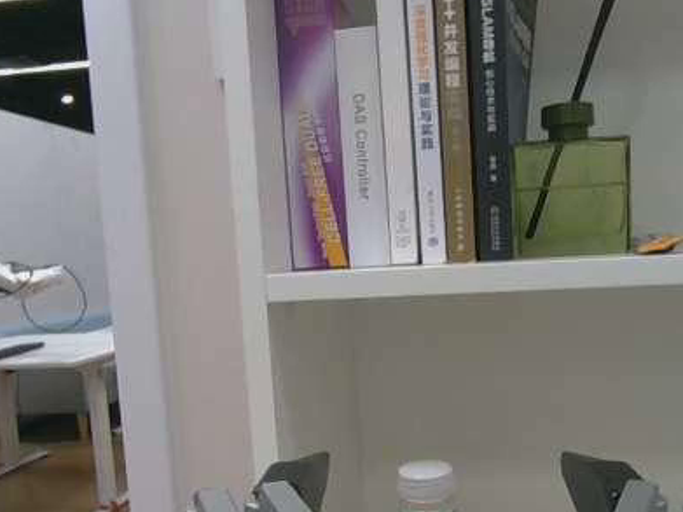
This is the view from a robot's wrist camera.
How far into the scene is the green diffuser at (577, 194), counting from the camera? 0.517 metres
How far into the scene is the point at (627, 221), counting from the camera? 0.513 metres
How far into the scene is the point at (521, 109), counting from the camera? 0.570 metres
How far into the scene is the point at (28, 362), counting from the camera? 2.939 metres
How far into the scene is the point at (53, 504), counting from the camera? 3.155 metres
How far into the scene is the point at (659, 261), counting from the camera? 0.399 metres
